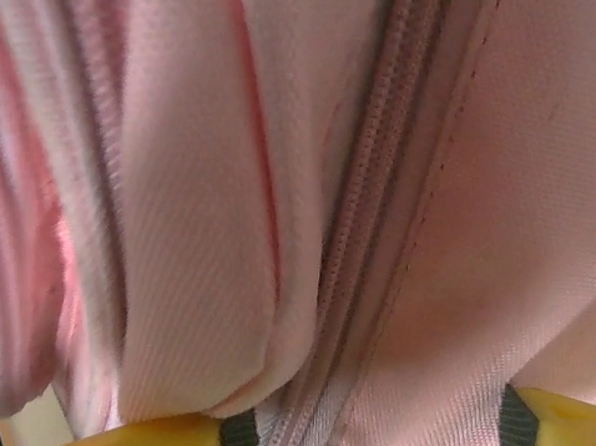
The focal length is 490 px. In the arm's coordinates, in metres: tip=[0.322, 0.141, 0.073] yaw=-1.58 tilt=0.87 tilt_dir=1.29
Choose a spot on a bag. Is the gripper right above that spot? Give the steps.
Bag: at (337, 182)
Going straight down, the gripper lands at: (389, 409)
Gap right in the image ~ -0.003 m
Gap up in the image ~ 0.045 m
Image right, in the arm's axes = (cos(yaw), sin(yaw)) = (cos(-1.58), sin(-1.58)) = (-0.009, -1.000)
Image up, in the arm's axes = (-sin(yaw), cos(yaw)) = (1.000, -0.009)
Move = gap right * image right + gap up * image up = -0.003 * (-0.009, -1.000) + 0.045 * (1.000, -0.009) = (0.045, 0.003) m
Target = tip + move = (0.322, 0.141) + (0.045, 0.003) = (0.367, 0.144) m
Length of the move = sqrt(0.045**2 + 0.003**2) = 0.045 m
Lined up (within 0.02 m)? 0.045 >= 0.02, so no
